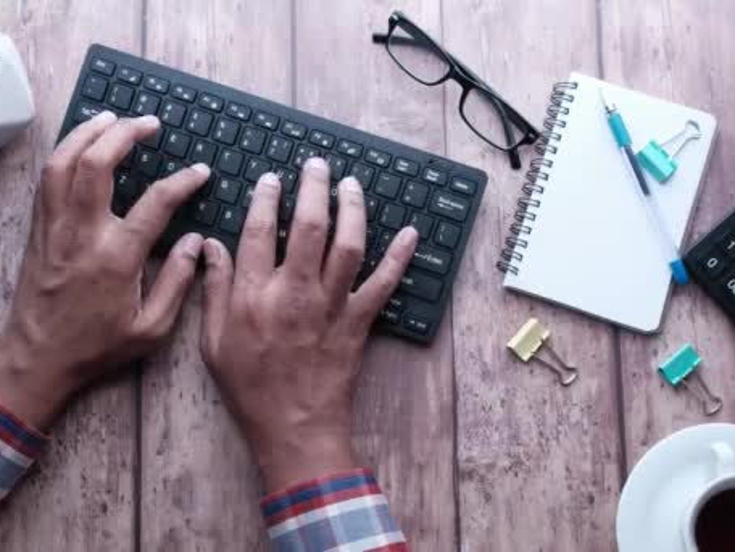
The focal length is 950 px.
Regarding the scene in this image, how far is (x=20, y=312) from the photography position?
81cm

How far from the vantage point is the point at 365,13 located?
893 millimetres

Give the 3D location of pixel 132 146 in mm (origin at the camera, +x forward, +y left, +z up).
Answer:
(821, 203, 112)

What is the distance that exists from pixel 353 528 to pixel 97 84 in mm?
444

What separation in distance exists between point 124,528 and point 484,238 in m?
0.41

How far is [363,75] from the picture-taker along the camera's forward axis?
0.89 metres

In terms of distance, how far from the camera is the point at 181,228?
83cm

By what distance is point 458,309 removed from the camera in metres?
0.85

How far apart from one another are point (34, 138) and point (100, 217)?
0.13 meters

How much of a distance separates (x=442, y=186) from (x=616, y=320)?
0.64 ft

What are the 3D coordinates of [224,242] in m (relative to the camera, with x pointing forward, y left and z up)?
(0.83, 0.12, 0.03)

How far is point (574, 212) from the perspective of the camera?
2.81ft

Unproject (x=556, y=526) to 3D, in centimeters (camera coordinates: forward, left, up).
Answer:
(83, -16, -22)

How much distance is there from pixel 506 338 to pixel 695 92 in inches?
11.5

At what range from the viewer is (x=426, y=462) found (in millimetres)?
833

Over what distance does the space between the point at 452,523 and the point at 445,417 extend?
0.09 meters

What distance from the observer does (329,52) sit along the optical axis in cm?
89

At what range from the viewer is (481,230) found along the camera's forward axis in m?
0.86
